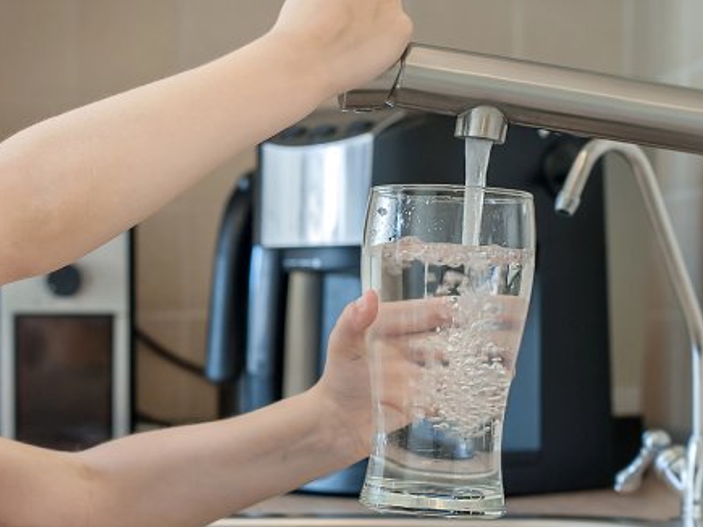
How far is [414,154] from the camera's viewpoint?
1289mm

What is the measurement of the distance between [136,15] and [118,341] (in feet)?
1.54

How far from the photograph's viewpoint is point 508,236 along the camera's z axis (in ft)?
2.42

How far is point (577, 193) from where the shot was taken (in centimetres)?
95

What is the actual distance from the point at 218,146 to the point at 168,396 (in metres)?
1.07

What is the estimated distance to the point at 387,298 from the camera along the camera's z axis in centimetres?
77

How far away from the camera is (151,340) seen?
176 cm

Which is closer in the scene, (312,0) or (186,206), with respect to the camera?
(312,0)

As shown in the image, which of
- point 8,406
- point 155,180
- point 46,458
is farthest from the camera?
point 8,406

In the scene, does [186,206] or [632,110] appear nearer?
[632,110]

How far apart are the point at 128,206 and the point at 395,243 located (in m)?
0.14

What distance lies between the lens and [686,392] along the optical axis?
1612 mm

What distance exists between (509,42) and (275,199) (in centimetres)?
58

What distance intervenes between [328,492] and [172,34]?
0.73m

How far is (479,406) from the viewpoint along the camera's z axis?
2.43 feet

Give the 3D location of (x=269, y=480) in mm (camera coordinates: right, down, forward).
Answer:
(-57, 149, 992)

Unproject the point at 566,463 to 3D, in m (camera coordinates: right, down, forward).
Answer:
(0.19, 0.18, 1.33)

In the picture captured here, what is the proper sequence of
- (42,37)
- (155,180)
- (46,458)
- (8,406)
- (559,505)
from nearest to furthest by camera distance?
(155,180) < (46,458) < (559,505) < (8,406) < (42,37)

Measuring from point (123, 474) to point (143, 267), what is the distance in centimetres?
80

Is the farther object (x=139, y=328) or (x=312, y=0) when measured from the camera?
(x=139, y=328)

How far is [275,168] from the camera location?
1354mm

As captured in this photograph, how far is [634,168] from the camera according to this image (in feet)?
3.59

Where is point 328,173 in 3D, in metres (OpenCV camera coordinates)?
(-0.02, -0.08, 1.31)
